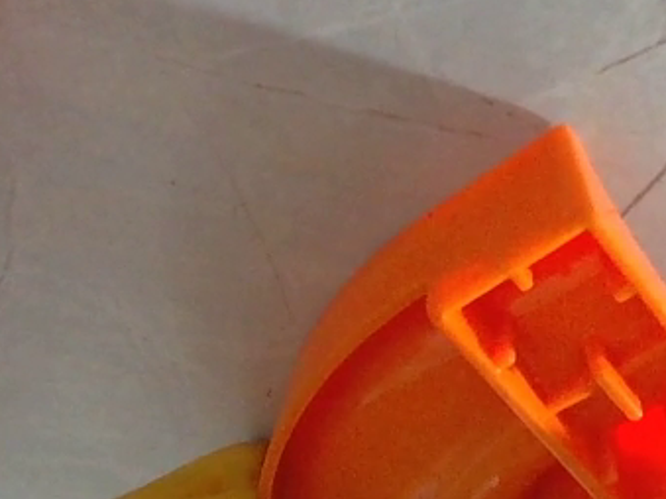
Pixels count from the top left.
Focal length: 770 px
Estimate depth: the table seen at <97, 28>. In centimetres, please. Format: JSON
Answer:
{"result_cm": 7.0}
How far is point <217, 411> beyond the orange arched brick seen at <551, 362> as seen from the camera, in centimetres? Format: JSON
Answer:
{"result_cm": 2.8}
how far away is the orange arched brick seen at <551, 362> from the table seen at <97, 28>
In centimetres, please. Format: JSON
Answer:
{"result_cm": 5.0}
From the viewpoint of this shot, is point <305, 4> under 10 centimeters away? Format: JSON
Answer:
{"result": true}
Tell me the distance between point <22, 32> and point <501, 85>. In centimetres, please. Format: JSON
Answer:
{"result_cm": 4.3}
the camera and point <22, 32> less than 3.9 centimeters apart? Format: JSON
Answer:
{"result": false}
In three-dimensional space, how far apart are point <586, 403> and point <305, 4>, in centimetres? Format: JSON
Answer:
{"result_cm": 4.3}
